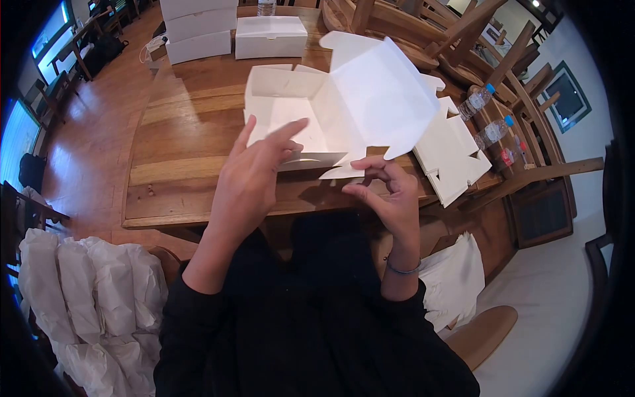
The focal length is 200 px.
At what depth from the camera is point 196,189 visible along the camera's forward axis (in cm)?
27.8

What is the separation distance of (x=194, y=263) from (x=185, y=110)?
279 millimetres

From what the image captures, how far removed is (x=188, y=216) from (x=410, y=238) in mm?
327

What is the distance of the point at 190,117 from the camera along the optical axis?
1.025 feet

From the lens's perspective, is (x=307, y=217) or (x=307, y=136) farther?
(x=307, y=217)

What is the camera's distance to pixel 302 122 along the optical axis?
201 millimetres

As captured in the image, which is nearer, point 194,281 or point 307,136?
point 194,281

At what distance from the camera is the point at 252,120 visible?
232 millimetres

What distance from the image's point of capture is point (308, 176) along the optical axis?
0.310 m

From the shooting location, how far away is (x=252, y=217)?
204mm

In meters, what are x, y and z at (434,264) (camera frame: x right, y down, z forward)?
(0.379, 0.216, 0.507)

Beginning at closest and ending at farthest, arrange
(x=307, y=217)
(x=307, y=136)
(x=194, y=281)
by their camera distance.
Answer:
(x=194, y=281) → (x=307, y=136) → (x=307, y=217)

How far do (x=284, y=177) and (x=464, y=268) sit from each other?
2.261 ft

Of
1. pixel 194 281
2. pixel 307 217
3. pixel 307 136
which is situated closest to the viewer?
pixel 194 281

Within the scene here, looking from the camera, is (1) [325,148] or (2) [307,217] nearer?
(1) [325,148]

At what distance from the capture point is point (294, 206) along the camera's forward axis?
301 millimetres

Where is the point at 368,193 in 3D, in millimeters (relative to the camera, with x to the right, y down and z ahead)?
(78, 0, 262)

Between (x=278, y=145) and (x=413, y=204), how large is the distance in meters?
0.188

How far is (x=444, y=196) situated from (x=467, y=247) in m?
0.408

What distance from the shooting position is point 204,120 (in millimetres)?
317

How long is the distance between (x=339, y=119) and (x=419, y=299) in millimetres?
484

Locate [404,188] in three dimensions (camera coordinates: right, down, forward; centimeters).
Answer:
(11.9, -0.6, 23.8)

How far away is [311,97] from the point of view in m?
0.377
